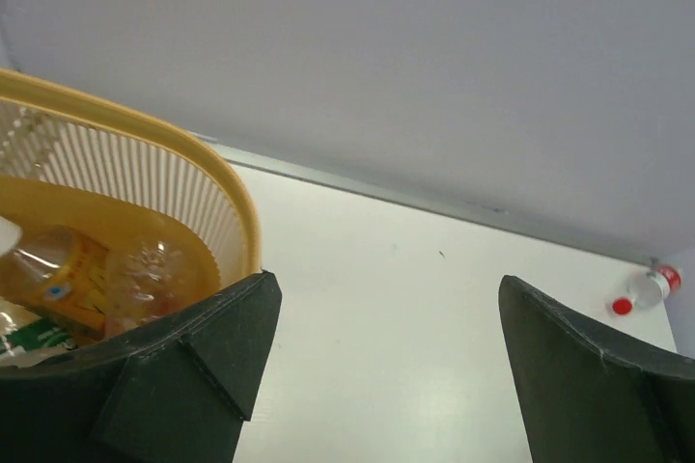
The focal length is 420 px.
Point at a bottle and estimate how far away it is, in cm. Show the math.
Pixel: (654, 284)
Endpoints: (640, 274), (653, 306)
Size in the image = √((653 − 640)² + (306 − 274)²) = 35 px
Actual size ≈ 6.8 cm
Depth = focal length × actual size ÷ size in the image = 420 × 6.8 ÷ 35 = 81.6 cm
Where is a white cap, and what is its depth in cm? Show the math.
Pixel: (4, 231)
Endpoints: (3, 217), (3, 255)
Size in the image = 255 − 217 = 38 px
Actual size ≈ 2.7 cm
Depth = focal length × actual size ÷ size in the image = 420 × 2.7 ÷ 38 = 29.8 cm
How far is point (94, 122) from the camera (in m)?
0.236
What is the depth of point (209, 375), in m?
0.097
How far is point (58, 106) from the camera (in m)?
0.229
